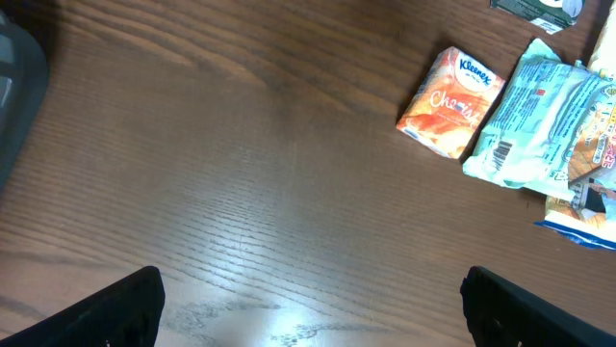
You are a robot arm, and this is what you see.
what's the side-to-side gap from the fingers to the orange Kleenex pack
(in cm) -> 11.7cm right
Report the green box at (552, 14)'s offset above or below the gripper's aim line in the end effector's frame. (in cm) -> 7.8cm up
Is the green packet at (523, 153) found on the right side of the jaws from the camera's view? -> yes
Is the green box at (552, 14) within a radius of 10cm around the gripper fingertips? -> no
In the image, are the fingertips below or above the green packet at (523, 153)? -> below
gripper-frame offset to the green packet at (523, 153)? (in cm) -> 16.8cm right / 2.1cm down / 15.6cm forward
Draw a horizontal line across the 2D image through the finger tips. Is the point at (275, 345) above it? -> no
